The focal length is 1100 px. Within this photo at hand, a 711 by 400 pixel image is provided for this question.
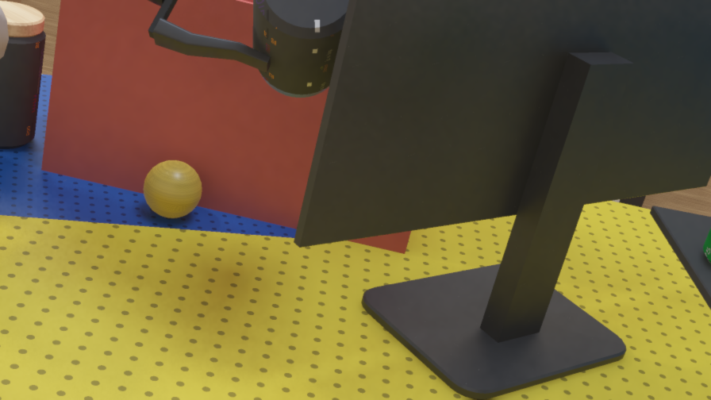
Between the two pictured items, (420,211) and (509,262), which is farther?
(509,262)

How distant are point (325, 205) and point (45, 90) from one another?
2.000 feet

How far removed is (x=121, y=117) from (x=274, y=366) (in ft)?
1.09

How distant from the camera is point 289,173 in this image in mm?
1100

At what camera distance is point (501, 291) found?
984 mm

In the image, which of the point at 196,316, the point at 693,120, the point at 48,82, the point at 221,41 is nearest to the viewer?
the point at 221,41

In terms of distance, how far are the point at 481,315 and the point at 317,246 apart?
183 millimetres

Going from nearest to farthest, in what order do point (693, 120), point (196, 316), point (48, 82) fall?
point (196, 316), point (693, 120), point (48, 82)

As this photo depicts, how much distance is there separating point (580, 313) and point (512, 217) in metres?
0.22

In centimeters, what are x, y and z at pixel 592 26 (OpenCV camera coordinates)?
(19.4, -14.2, 90.1)

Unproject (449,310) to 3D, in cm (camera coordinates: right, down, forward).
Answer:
(8.8, 10.3, 102.6)

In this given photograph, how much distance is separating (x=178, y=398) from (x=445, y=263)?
38.4cm

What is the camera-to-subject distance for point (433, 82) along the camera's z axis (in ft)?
2.69

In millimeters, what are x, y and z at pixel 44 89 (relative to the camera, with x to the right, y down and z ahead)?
(-369, -131, 1300)

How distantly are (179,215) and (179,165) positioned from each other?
49 mm

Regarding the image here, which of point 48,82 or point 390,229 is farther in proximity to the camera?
point 48,82

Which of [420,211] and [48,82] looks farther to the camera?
[48,82]

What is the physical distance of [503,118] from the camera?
0.89 metres

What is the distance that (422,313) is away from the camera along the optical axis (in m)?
1.01

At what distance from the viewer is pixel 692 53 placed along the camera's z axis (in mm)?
1007

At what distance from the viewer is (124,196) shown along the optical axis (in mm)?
1104

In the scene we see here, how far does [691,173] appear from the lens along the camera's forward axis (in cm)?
110.8

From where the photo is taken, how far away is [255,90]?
106.5 cm
